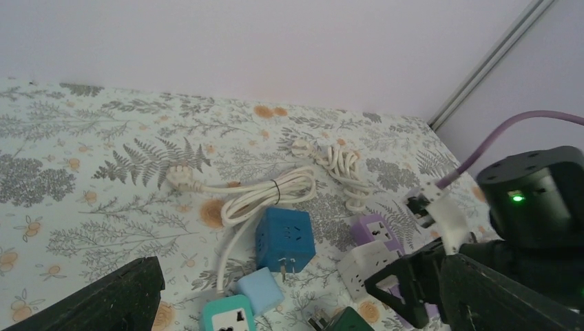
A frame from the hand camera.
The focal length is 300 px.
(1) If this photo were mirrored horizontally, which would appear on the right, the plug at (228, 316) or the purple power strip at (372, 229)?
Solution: the plug
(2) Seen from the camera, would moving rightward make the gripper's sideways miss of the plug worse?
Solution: yes
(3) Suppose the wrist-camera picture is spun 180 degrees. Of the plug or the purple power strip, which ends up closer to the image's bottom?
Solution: the purple power strip
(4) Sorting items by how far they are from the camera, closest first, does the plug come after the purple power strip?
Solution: no
